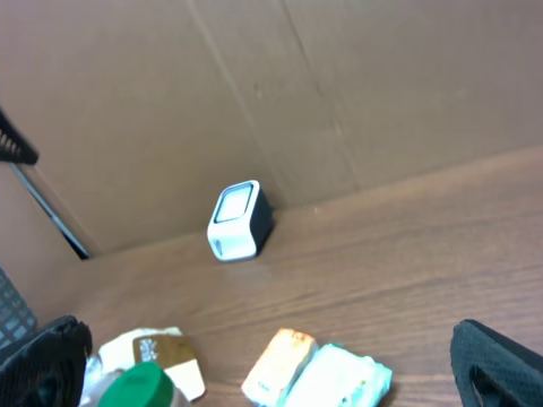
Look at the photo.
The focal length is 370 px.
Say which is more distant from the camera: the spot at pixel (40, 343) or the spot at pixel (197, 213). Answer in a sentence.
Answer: Of the spot at pixel (40, 343) and the spot at pixel (197, 213), the one farther from the camera is the spot at pixel (197, 213).
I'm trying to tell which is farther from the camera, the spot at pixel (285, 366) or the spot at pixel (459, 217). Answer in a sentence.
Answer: Ranking the spot at pixel (285, 366) and the spot at pixel (459, 217) by depth, the farther comes out as the spot at pixel (459, 217).
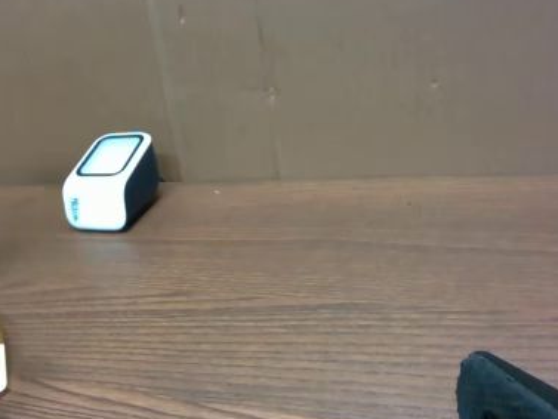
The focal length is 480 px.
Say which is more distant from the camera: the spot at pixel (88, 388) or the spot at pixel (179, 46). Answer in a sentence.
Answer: Of the spot at pixel (88, 388) and the spot at pixel (179, 46), the one farther from the camera is the spot at pixel (179, 46).
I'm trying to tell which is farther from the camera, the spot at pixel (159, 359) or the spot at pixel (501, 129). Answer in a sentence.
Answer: Ranking the spot at pixel (159, 359) and the spot at pixel (501, 129) by depth, the farther comes out as the spot at pixel (501, 129).
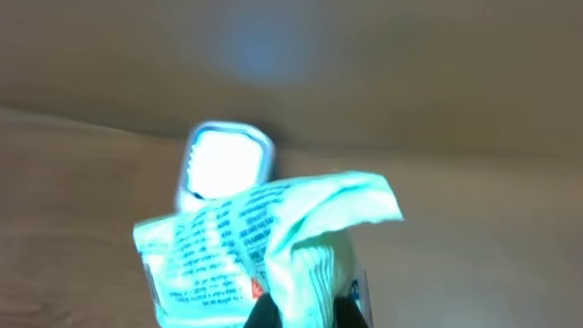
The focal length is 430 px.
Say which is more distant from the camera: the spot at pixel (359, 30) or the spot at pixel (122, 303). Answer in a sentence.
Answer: Of the spot at pixel (359, 30) and the spot at pixel (122, 303), the one farther from the camera is the spot at pixel (122, 303).
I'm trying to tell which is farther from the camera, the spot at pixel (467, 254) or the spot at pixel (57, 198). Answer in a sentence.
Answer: Ranking the spot at pixel (467, 254) and the spot at pixel (57, 198) by depth, the farther comes out as the spot at pixel (57, 198).
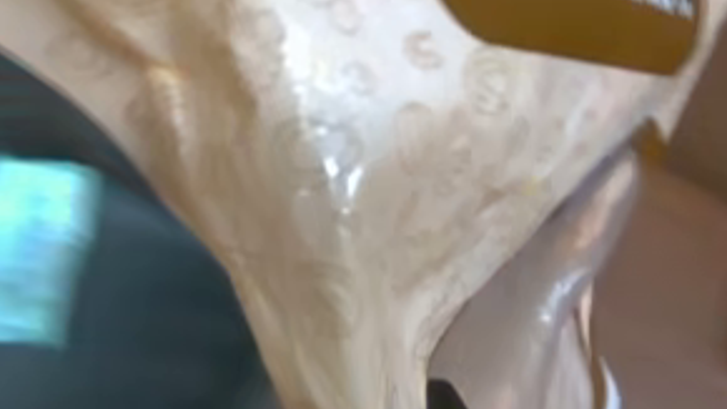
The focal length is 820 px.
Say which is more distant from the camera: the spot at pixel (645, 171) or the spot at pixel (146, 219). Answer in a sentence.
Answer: Of the spot at pixel (645, 171) and the spot at pixel (146, 219), the one farther from the camera is the spot at pixel (645, 171).
